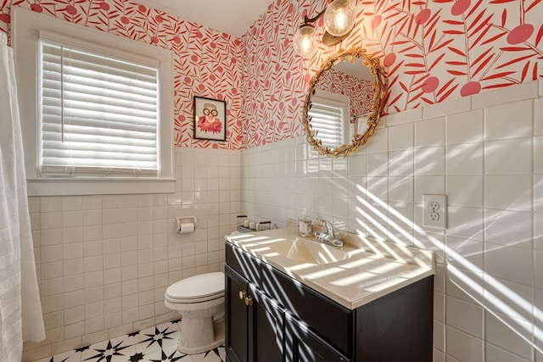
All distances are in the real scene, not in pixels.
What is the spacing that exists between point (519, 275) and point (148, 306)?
2.32 meters

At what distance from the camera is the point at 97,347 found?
1.81 meters

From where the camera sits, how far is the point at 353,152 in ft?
4.35

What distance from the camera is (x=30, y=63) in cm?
161

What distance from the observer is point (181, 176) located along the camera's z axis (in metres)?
2.16

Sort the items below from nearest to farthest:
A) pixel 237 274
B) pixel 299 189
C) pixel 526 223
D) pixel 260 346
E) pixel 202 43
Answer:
pixel 526 223
pixel 260 346
pixel 237 274
pixel 299 189
pixel 202 43

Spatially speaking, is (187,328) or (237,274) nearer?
(237,274)

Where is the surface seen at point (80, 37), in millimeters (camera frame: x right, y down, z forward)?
(-1360, -1020, 1756)

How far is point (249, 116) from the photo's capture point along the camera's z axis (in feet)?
7.64

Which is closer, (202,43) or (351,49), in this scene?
(351,49)

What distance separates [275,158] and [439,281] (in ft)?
4.25

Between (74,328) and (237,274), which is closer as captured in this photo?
(237,274)

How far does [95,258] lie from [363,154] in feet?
6.59

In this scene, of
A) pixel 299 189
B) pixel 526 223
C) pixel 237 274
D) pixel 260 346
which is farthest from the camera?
pixel 299 189

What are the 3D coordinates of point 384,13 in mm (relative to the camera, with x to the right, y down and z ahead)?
(542, -805, 1183)

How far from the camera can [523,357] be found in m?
0.78

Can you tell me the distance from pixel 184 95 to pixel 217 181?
813mm

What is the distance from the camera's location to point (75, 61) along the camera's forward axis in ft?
5.74

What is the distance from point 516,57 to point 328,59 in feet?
2.78

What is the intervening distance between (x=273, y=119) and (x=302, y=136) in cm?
40

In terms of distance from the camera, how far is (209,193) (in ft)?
7.54

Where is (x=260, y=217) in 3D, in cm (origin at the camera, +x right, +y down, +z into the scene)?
(-10, 32, 216)

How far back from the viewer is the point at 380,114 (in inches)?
46.7
